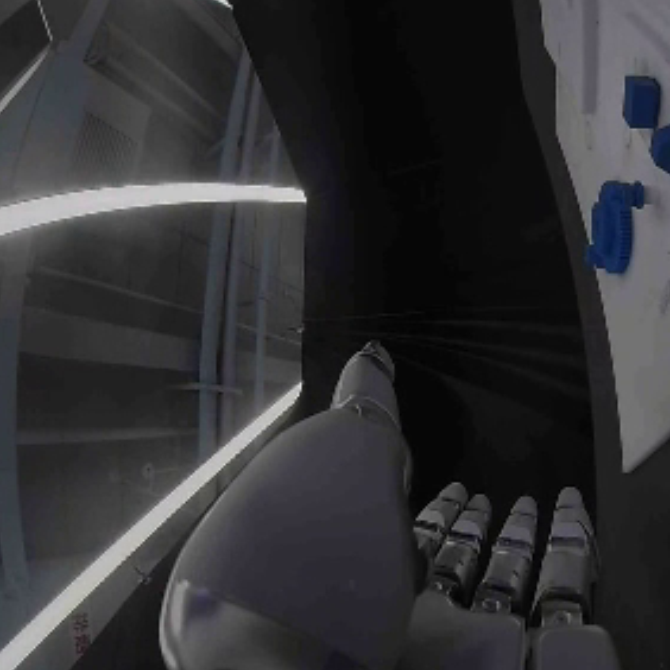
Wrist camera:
Checking pixel (136,307) against pixel (445,295), the farther from the camera turns out to be pixel (136,307).
The camera is separated from pixel (561,177) by 0.37 m.
Compared with pixel (91,419), pixel (143,174) is farther from the lens by 0.31 m.
The range from the camera to pixel (424,167) is 1.19 m.
In this image, the depth of pixel (124,445) is roughly 1.96 m.
The actual distance between pixel (124,445) and pixel (424,167) is close to 2.26 m.
In the real scene, pixel (91,419) and pixel (445,295) are separated by 2.14 m, point to point.
